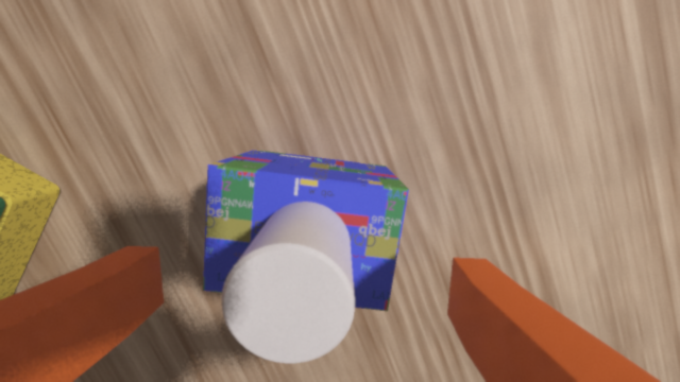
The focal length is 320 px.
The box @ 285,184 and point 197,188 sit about 89 mm from each other.
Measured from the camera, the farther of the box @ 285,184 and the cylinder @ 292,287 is the box.
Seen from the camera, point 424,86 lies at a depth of 166 mm.
